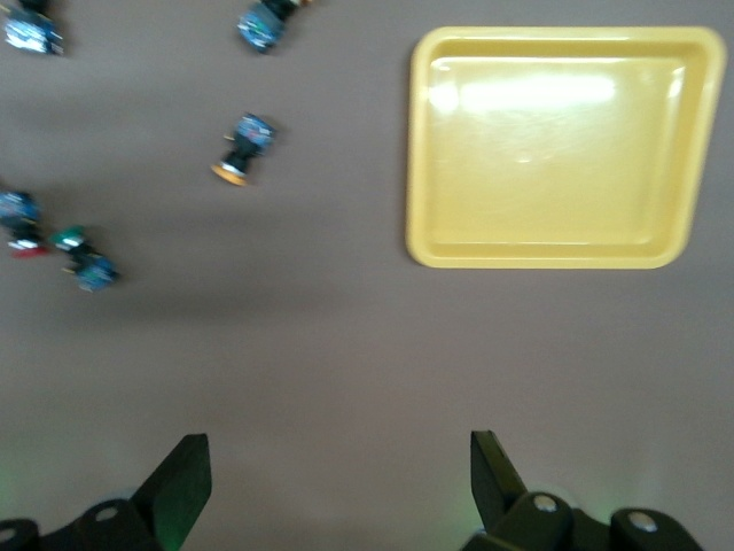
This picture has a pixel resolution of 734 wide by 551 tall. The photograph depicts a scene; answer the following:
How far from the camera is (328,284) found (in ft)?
1.880

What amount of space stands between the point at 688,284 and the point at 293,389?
54.1 centimetres

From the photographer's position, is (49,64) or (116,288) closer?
(49,64)

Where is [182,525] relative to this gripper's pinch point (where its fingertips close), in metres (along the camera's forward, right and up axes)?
(-0.036, -0.044, -0.012)

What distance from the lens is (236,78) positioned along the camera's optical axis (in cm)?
50.5

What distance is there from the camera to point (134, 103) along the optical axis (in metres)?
0.513

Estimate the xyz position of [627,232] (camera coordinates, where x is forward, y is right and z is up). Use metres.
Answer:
(0.552, 0.323, 0.056)

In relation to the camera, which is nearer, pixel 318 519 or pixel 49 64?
pixel 49 64

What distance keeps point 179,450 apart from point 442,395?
0.520 meters

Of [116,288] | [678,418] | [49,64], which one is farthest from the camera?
[678,418]

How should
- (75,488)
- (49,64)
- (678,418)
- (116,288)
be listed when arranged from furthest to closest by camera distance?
(75,488), (678,418), (116,288), (49,64)

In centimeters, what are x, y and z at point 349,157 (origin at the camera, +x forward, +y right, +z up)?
(52.8, -2.4, 14.2)

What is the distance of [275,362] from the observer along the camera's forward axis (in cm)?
60.5

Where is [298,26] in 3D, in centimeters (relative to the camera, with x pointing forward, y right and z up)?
(48.9, -7.9, 27.8)

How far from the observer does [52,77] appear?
1.659 feet

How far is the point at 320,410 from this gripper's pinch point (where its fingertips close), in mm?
483

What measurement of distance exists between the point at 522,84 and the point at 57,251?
1.992ft

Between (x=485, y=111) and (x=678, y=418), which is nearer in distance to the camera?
(x=485, y=111)

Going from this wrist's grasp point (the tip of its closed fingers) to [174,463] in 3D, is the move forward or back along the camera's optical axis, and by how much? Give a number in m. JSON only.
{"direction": "back", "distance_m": 0.037}

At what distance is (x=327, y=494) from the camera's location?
2.188ft

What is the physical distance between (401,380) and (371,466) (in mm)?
149

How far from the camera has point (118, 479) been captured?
2.184 ft

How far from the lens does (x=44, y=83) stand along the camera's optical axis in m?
0.507

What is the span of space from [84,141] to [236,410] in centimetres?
39.6

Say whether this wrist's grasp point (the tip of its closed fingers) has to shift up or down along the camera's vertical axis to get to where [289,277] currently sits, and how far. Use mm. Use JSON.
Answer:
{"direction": "up", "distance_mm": 60}

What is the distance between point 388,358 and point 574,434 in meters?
0.294

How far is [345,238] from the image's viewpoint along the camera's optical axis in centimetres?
55.6
